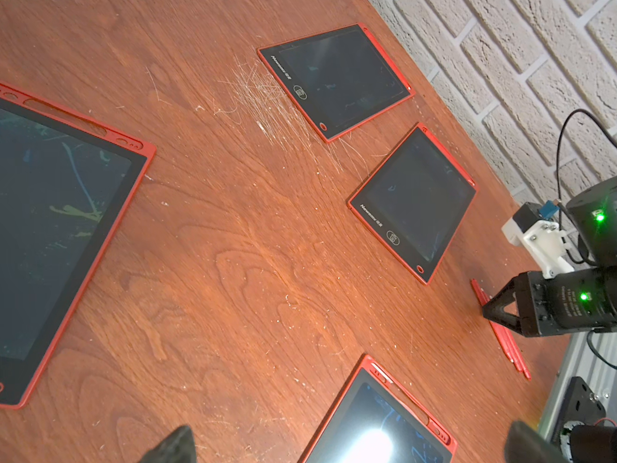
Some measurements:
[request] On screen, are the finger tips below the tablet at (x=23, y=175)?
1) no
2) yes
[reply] 2)
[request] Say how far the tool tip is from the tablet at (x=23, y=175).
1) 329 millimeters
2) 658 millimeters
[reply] 1)
